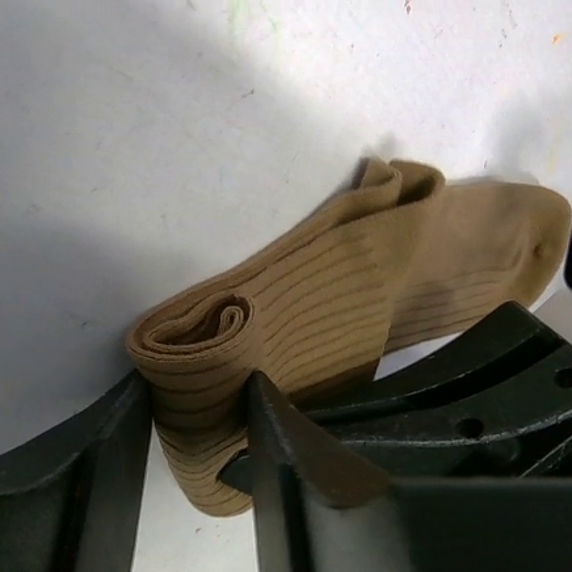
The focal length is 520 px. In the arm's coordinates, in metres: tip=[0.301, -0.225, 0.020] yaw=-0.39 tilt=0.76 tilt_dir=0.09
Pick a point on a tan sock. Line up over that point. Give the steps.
Tan sock: pixel (406, 259)
Going straight down, the gripper lands at: (198, 379)
Error right in the picture ≈ 0.089 m
Error up in the picture ≈ 0.015 m
Picture right, in the arm's axes = (cos(yaw), sin(yaw)) = (cos(-0.39), sin(-0.39)) = (0.925, -0.380)
Picture up, in the arm's axes = (-sin(yaw), cos(yaw)) = (0.380, 0.925)
Move = error right × picture right + error up × picture up = 0.089 × (0.925, -0.380) + 0.015 × (0.380, 0.925) = (0.088, -0.020) m
Target = tip + move = (0.301, -0.225) + (0.088, -0.020) = (0.389, -0.245) m
Distance to move = √(0.088² + (-0.020)²) = 0.090 m
Lined up already (within 0.02 m)? 0.090 ≥ 0.02, so no
